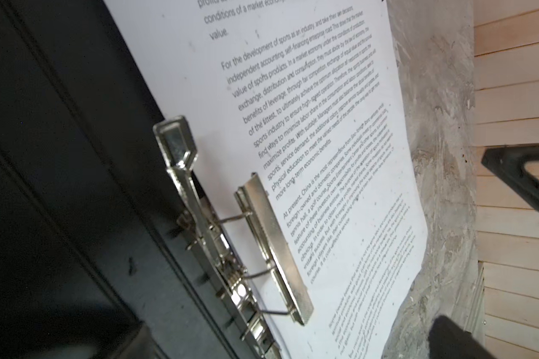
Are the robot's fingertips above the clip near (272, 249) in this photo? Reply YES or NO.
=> NO.
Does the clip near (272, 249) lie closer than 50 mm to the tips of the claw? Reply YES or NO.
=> YES.
